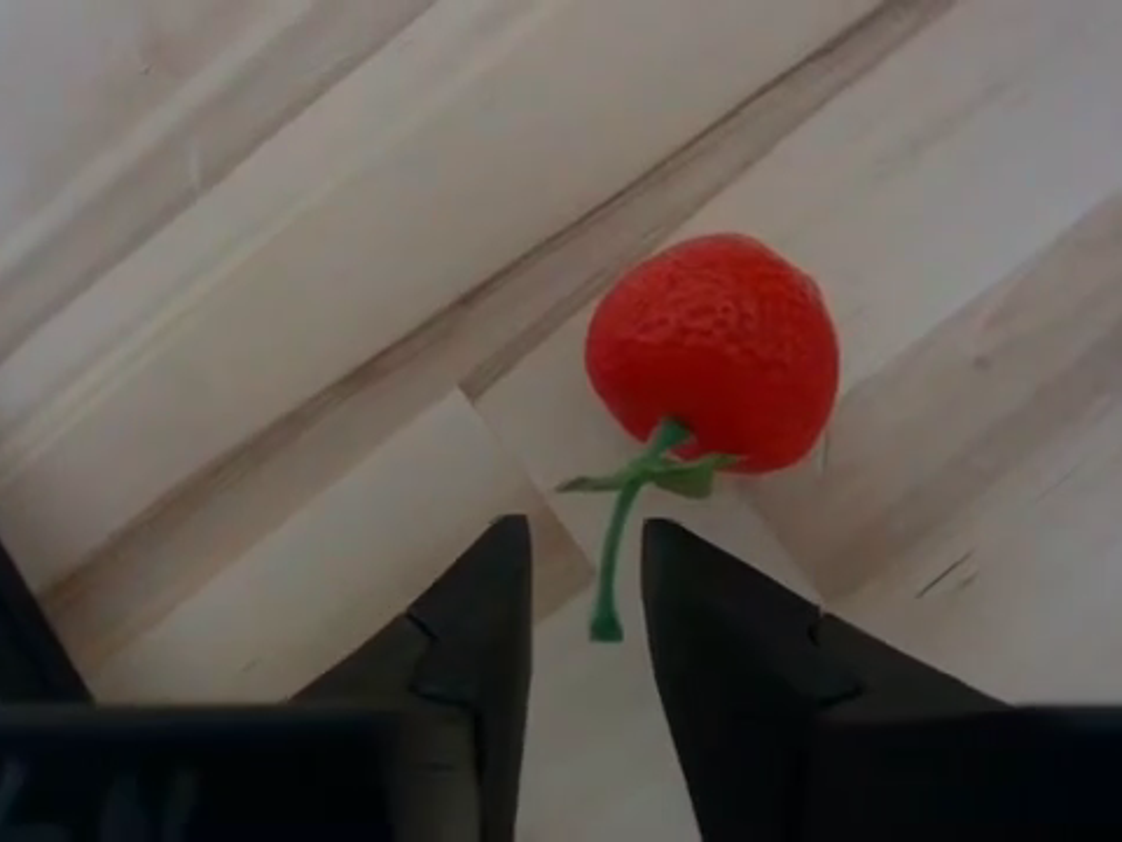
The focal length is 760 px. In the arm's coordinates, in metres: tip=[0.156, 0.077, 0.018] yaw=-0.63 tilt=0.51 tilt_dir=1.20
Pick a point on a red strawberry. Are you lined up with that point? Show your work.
Red strawberry: pixel (711, 347)
Going straight down, the gripper lands at: (597, 554)
Offset right in the picture ≈ 0.018 m
Offset up in the picture ≈ 0.031 m
Picture right, in the arm's axes = (cos(yaw), sin(yaw)) = (cos(-0.63), sin(-0.63)) = (0.808, -0.589)
Picture up, in the arm's axes = (-sin(yaw), cos(yaw)) = (0.589, 0.808)
Move = offset right × picture right + offset up × picture up = 0.018 × (0.808, -0.589) + 0.031 × (0.589, 0.808) = (0.033, 0.014) m
New position = tip + move = (0.156, 0.077) + (0.033, 0.014) = (0.189, 0.091) m
Distance to move = √(0.033² + 0.014²) = 0.036 m
Lined up (within 0.02 m)? 0.036 ≥ 0.02, so no
